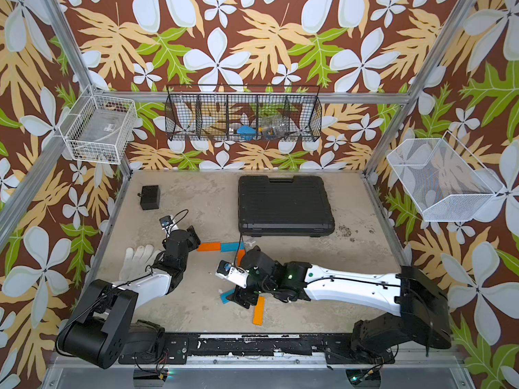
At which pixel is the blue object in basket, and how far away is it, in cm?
(246, 132), 96.4 cm
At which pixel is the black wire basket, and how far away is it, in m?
(206, 112), 0.981 m
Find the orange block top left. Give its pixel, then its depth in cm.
(208, 246), 98.5 cm
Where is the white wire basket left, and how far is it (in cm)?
(97, 132), 86.1 cm
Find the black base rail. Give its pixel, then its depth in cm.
(335, 350), 76.1 cm
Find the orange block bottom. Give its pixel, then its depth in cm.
(257, 318), 81.3 cm
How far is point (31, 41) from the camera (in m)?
0.682
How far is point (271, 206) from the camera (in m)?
1.007
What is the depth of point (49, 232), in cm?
73.2
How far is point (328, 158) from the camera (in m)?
1.216
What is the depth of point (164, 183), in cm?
119.1
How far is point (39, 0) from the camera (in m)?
0.713
